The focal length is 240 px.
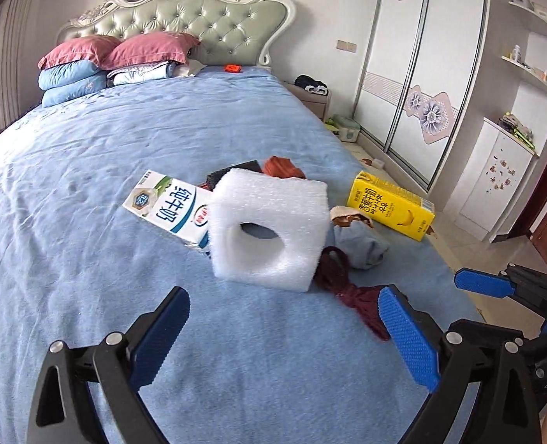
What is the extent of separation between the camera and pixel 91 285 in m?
0.177

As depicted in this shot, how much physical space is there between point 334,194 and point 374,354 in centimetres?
23.8

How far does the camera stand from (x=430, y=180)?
1.270m

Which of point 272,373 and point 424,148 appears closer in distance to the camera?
point 272,373

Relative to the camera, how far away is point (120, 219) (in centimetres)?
25.0

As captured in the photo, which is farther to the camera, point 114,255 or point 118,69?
point 118,69

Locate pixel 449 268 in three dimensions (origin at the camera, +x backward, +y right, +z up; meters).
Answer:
(-0.258, 0.238, -0.063)

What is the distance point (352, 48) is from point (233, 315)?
2326mm

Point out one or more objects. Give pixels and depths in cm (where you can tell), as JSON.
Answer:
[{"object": "white foam block", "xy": [270, 229]}, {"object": "white-and-blue milk carton", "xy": [171, 204], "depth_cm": 21.2}, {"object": "yellow drink carton", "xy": [390, 204], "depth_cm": 28.7}]

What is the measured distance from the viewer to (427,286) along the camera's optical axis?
0.224 m

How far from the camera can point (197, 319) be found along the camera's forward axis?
173 millimetres

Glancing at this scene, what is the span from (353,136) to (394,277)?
6.679 feet

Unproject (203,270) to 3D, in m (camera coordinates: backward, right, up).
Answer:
(-0.212, -0.065, -0.044)

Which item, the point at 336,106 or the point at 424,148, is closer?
the point at 424,148

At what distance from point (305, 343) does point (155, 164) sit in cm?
35.1

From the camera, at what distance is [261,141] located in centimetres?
46.4

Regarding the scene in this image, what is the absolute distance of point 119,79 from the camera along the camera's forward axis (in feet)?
3.581

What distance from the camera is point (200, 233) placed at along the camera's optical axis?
195 millimetres
